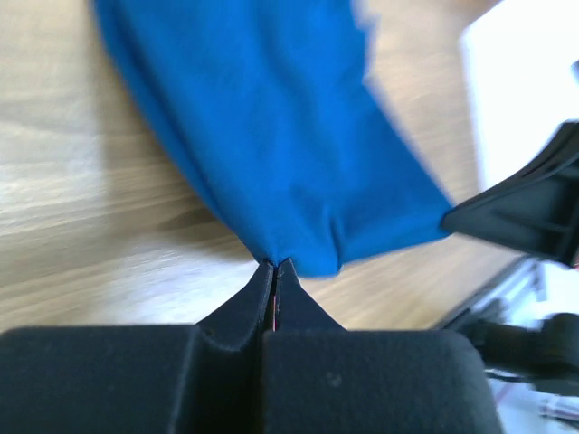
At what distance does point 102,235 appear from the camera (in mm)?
188

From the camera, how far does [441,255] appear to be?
0.445 meters

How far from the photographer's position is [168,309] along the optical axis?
0.211 m

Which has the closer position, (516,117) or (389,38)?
(389,38)

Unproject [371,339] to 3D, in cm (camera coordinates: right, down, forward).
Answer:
(0.7, 1.1, 3.3)

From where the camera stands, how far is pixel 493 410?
0.030 metres

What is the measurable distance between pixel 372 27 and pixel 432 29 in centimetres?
14.4

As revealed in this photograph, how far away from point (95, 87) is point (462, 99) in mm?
483

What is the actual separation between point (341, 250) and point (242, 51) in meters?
0.149

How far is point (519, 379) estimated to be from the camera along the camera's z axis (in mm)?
449

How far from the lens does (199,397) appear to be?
0.139 feet

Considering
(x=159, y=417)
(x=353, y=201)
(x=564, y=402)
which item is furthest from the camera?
(x=564, y=402)

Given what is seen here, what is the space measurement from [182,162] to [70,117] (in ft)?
0.194

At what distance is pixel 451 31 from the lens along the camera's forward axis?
1.606 feet

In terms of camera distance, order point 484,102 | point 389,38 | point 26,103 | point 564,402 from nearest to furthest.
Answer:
point 26,103, point 389,38, point 484,102, point 564,402

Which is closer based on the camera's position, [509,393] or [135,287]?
[135,287]

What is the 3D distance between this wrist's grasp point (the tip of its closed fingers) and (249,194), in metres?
0.070

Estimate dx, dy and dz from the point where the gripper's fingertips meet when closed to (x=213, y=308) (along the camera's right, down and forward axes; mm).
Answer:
(-44, 38, 82)

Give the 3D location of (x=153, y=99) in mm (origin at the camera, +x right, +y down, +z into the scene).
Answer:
(-78, -69, 198)

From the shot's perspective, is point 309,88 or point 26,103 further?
point 309,88

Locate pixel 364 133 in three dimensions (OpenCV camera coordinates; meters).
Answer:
(0.061, -0.074, 0.297)

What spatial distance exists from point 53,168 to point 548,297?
0.824 meters

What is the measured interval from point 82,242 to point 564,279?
0.795 meters

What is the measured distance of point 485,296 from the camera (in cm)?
52.5

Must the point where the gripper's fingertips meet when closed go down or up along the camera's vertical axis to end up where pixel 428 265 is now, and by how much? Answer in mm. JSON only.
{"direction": "down", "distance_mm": 34}

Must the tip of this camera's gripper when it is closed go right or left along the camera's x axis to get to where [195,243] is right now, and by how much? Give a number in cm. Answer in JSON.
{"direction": "left", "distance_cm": 5.4}

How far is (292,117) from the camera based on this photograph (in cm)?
26.0
